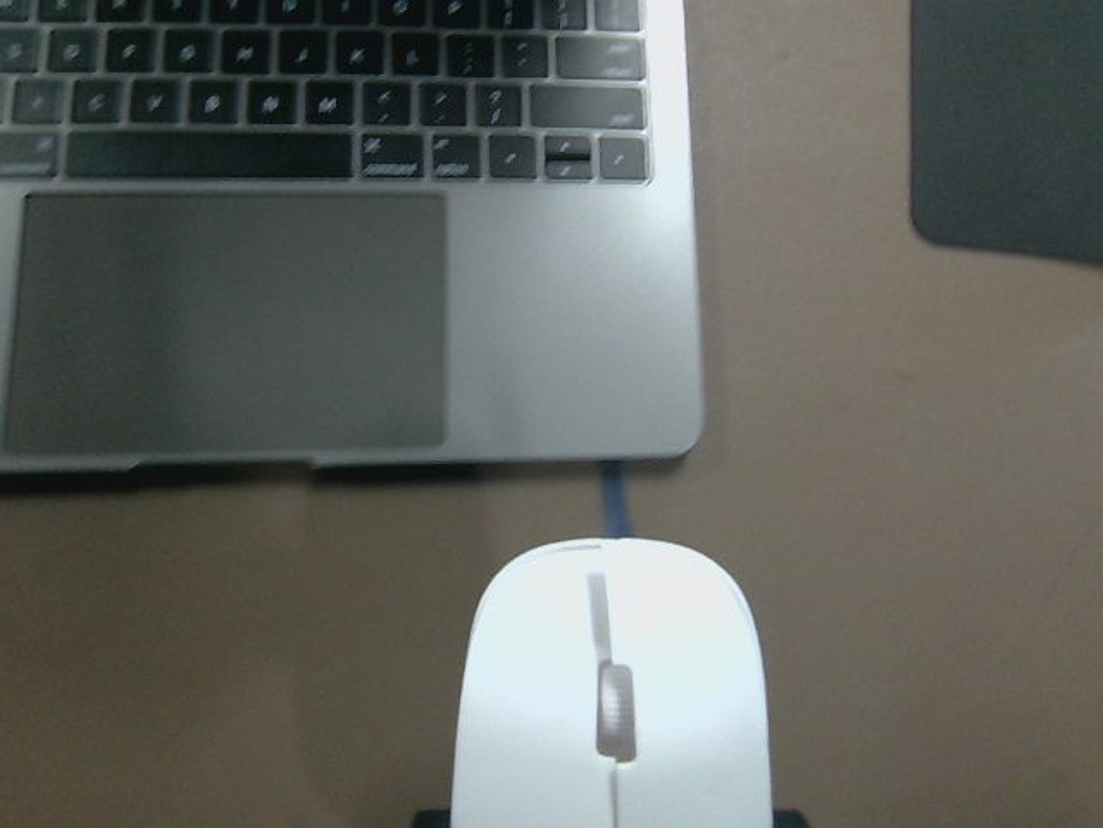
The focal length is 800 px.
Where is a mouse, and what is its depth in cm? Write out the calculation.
Location: (614, 689)
Edge pixels: (462, 683), (764, 683)
Apparent span = 764 - 462 = 302 px
True span ≈ 5.5 cm
Distance from the camera = focal length * true span / apparent span = 800 * 5.5 / 302 = 14.6 cm
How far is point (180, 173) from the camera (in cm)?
26.8
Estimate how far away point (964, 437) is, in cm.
28.1
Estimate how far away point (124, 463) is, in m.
0.254
